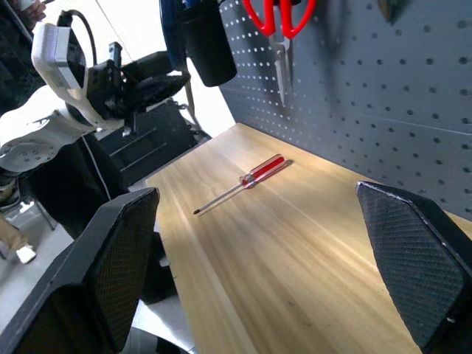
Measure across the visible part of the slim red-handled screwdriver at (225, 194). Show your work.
Physical span ≈ 18.1 cm
Edge pixels: (194, 214), (284, 158)
Span in the image = sqrt((284 - 194)^2 + (214 - 158)^2) = 106 px
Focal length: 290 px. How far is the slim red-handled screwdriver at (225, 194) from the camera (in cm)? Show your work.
Distance = focal length * physical span / span in the image = 290 * 18.1 / 106 = 49.5 cm
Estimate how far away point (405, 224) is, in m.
0.075
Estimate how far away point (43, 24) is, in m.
0.228
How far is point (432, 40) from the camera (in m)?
0.217
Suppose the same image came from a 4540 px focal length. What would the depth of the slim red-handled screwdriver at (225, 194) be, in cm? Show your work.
Distance = focal length * physical span / span in the image = 4540 * 18.1 / 106 = 775.2 cm
